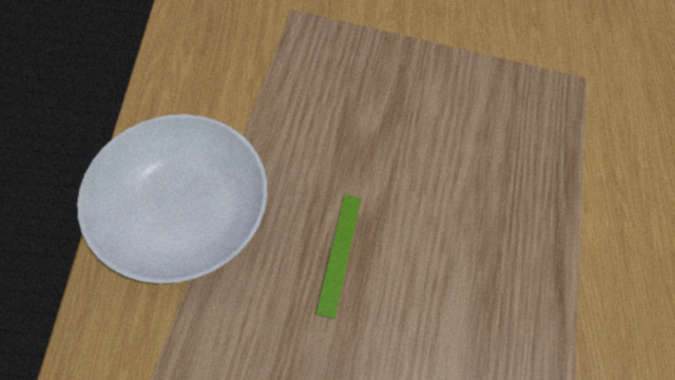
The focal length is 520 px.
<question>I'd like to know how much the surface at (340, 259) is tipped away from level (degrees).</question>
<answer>0 deg.</answer>
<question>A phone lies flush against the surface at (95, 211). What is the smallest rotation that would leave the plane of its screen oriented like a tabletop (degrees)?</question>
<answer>52 deg.</answer>
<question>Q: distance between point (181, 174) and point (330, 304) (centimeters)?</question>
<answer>17 cm.</answer>
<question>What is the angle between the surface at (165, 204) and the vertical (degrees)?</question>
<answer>90 deg.</answer>
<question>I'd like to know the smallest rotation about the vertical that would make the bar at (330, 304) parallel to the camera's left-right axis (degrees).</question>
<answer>78 deg.</answer>
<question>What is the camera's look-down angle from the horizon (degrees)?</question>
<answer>65 deg.</answer>
